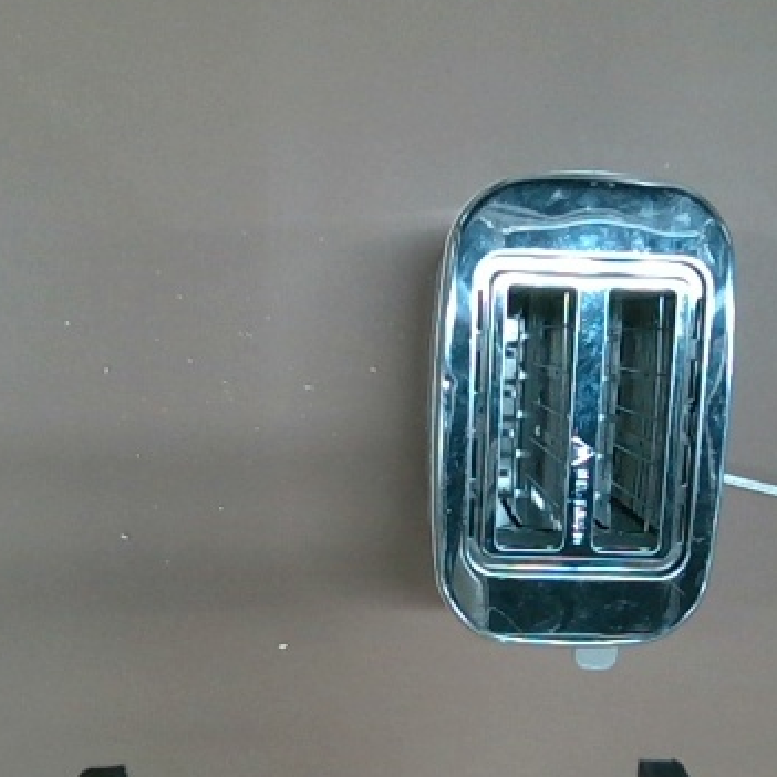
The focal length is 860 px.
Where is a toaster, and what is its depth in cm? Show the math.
Pixel: (589, 437)
Endpoints: (568, 642), (592, 176)
Span in pixels = sqrt((592 - 568)**2 + (642 - 176)**2) = 467 px
True span ~ 24.3 cm
Depth = focal length * true span / span in pixels = 860 * 24.3 / 467 = 44.7 cm
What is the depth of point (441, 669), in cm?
65.2
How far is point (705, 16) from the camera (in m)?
0.587
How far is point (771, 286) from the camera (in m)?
0.617
